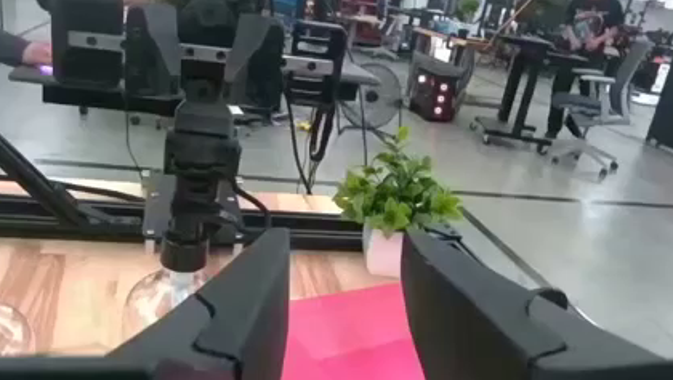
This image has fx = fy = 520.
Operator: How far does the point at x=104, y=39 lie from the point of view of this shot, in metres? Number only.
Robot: 0.309
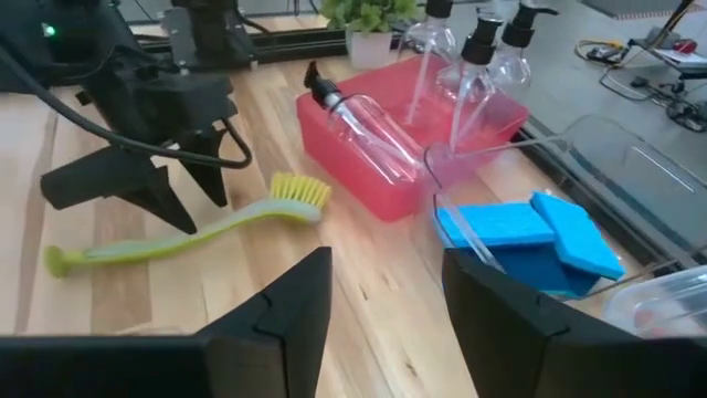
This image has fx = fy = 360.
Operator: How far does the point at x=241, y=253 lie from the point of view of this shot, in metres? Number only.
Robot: 0.373
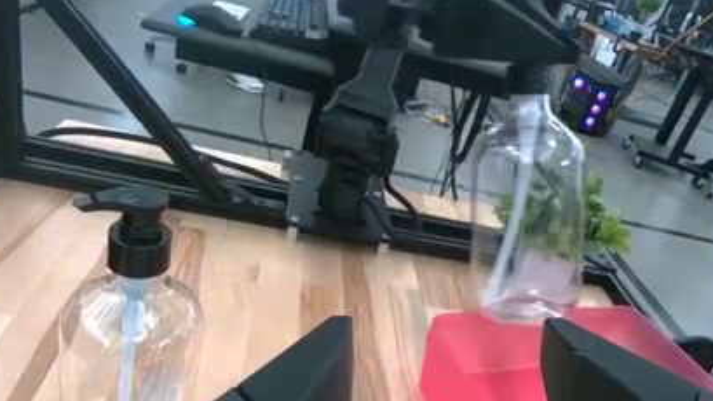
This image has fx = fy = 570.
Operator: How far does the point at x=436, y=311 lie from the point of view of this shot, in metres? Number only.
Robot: 0.610
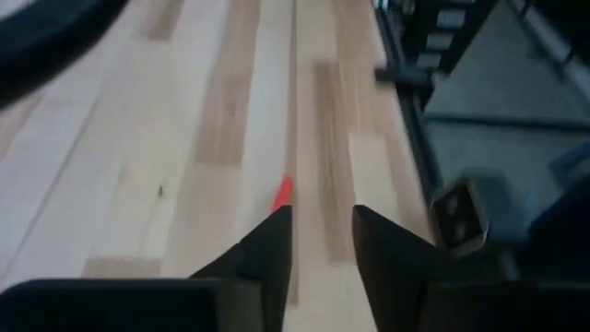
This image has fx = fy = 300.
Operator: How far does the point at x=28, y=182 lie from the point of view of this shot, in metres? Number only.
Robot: 0.207
